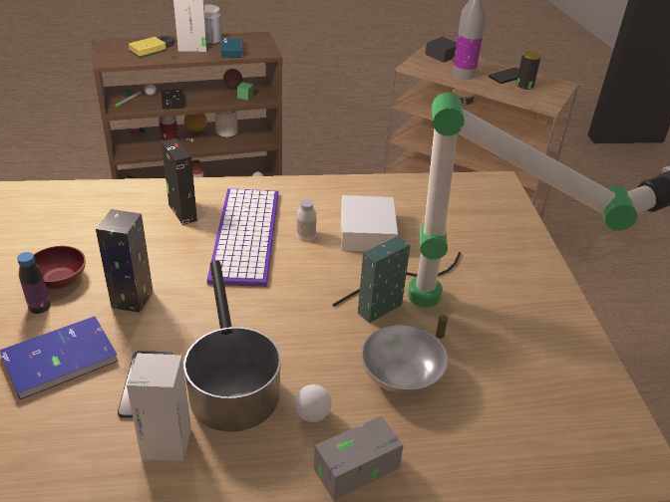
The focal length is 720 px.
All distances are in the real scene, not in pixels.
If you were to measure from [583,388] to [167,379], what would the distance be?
2.625 ft

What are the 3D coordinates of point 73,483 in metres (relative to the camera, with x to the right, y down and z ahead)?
(-0.427, 0.381, 1.207)

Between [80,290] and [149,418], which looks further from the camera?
[80,290]

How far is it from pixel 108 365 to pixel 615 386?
0.993 m

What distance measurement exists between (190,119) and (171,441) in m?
1.644

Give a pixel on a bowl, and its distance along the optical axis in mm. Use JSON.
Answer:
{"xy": [60, 265], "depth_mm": 1614}

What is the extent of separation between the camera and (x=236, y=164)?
2.842m

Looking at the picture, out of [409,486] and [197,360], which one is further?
[197,360]

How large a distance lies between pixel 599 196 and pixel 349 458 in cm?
63.1

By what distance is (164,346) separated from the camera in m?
1.452

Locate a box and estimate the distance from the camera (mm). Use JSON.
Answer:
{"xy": [160, 406], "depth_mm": 1157}

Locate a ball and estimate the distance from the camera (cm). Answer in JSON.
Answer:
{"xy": [313, 403], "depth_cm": 128.0}

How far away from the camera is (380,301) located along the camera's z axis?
1.507 meters

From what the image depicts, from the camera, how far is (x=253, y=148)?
8.581 ft

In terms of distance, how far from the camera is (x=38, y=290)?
1.474m

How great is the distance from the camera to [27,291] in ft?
4.819

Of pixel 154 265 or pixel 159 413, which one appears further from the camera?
pixel 154 265

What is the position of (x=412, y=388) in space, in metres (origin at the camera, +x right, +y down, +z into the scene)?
(0.142, 0.253, 1.323)

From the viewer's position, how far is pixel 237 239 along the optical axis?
1.699m

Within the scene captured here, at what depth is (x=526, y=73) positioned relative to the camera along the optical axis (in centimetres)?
254.4
